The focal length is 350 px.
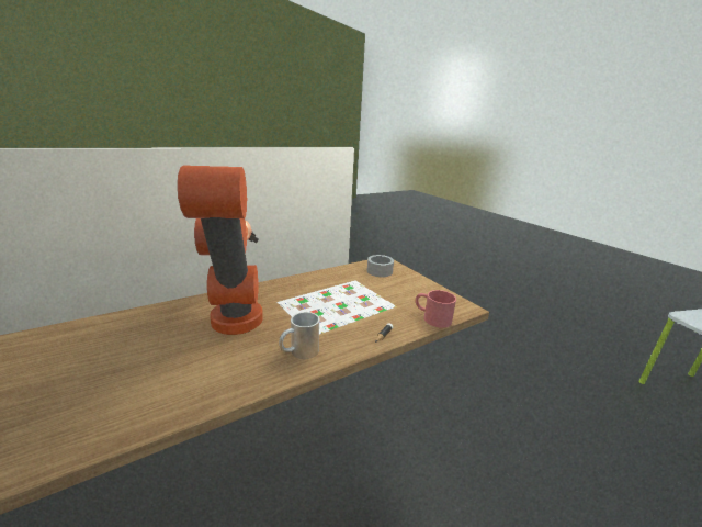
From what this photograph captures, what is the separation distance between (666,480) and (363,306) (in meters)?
1.560

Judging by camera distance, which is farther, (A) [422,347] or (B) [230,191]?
(A) [422,347]

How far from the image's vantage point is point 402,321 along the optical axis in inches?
38.91

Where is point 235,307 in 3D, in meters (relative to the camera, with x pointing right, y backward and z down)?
(-0.296, -0.886, 0.113)

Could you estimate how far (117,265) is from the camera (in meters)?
1.196

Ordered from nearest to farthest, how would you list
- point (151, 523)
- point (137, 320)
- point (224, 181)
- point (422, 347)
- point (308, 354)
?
1. point (224, 181)
2. point (308, 354)
3. point (137, 320)
4. point (151, 523)
5. point (422, 347)

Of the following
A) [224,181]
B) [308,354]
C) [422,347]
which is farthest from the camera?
[422,347]

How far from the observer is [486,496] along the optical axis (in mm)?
1356

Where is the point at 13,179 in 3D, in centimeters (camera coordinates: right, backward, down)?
(-95.2, -97.9, -23.7)

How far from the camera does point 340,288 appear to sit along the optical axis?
1.157 metres

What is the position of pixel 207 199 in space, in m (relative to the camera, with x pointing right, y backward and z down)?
(-0.268, -0.650, -0.120)

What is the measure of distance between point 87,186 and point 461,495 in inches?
67.60

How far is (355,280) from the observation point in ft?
3.995

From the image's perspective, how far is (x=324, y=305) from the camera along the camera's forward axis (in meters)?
1.045

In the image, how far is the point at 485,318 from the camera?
106.4 centimetres

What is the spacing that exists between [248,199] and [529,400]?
5.697 ft

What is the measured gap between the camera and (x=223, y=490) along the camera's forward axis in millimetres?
1329

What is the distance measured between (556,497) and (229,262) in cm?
153.8

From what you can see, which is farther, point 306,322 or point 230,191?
point 306,322

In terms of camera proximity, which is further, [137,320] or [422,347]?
[422,347]

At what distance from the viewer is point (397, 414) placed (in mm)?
1711

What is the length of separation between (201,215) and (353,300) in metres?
0.548

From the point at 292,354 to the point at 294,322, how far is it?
76 mm
